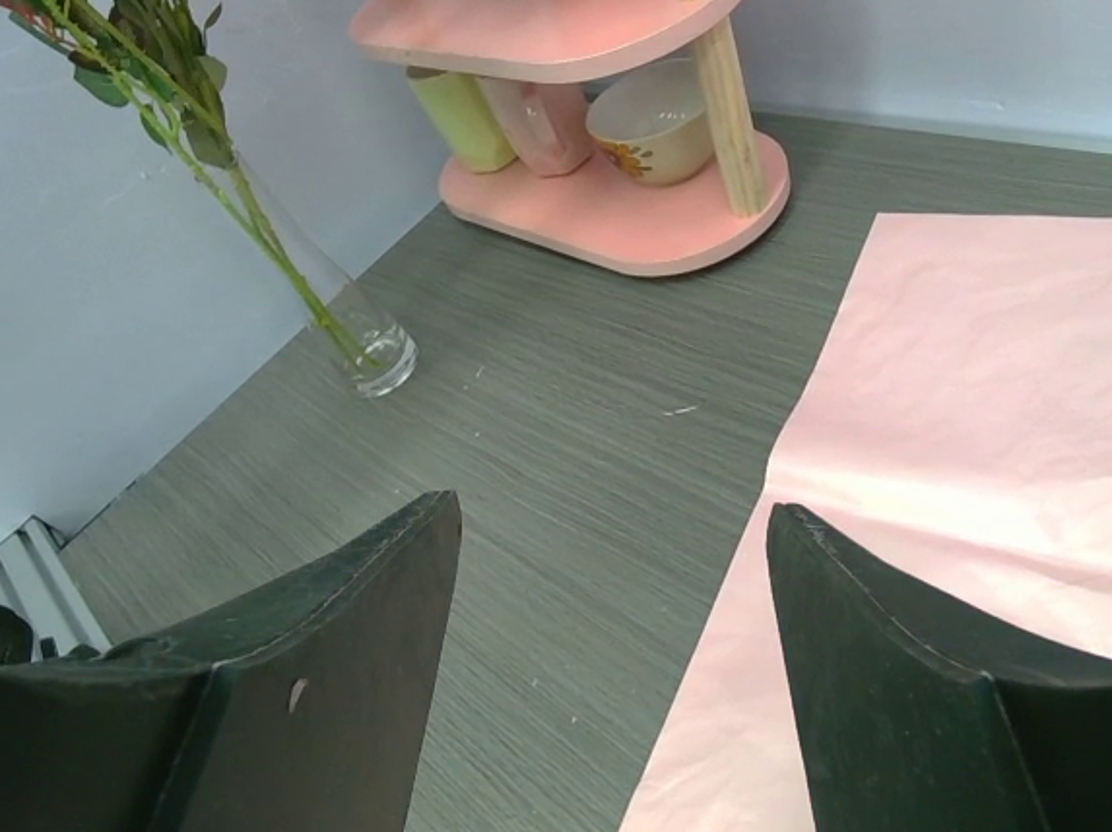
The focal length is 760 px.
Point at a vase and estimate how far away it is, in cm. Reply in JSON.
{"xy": [359, 334], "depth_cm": 62.4}
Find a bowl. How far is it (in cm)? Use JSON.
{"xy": [649, 121], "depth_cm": 59.4}
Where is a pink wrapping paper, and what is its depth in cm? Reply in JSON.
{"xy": [1015, 421], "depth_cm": 43.0}
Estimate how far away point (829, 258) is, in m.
0.563
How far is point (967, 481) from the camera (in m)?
0.416
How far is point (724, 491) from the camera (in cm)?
46.9
